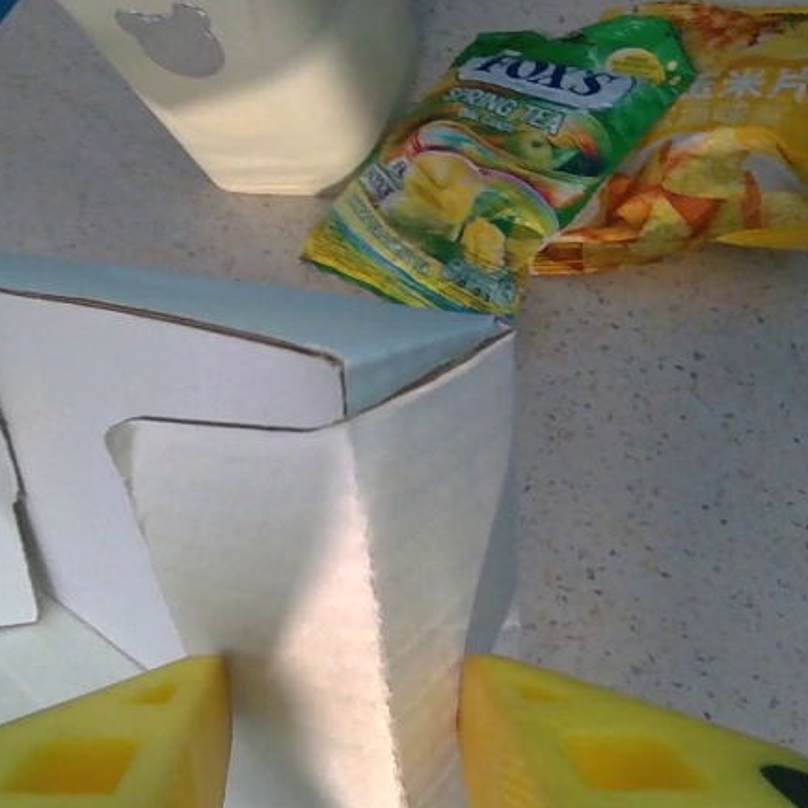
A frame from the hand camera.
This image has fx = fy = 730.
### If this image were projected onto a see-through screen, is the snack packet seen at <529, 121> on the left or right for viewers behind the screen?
Left

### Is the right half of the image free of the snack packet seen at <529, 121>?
No

